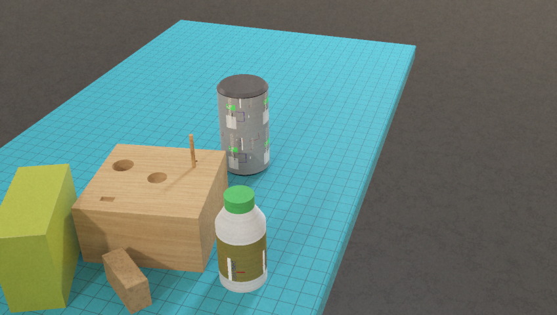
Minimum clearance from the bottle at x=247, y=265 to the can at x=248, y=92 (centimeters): 15.9
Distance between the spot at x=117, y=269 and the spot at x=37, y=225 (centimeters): 8.9
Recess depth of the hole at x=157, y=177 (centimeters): 0.8
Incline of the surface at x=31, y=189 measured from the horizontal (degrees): 0
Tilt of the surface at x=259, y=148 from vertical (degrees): 0
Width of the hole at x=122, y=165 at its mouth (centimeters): 2.5
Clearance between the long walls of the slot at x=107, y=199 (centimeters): 0.8
